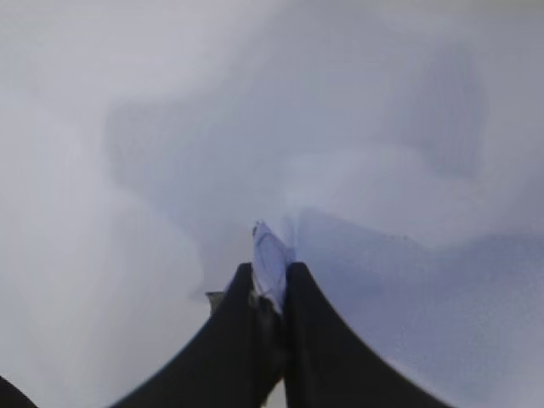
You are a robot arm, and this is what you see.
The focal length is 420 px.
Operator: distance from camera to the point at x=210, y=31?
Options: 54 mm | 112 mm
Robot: 112 mm
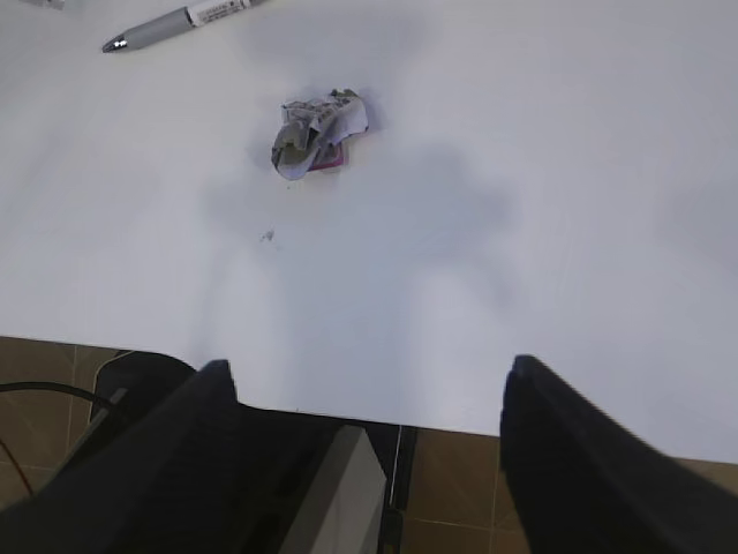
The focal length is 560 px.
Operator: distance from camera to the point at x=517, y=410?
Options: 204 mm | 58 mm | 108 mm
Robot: 108 mm
